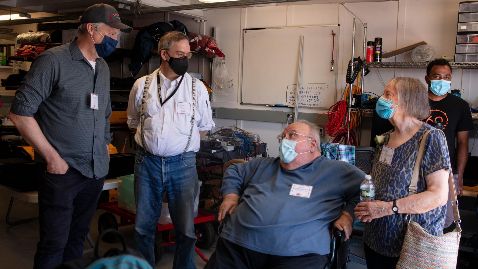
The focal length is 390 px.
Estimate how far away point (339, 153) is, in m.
2.672
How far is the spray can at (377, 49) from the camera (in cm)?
403.5
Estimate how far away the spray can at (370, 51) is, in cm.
404.7
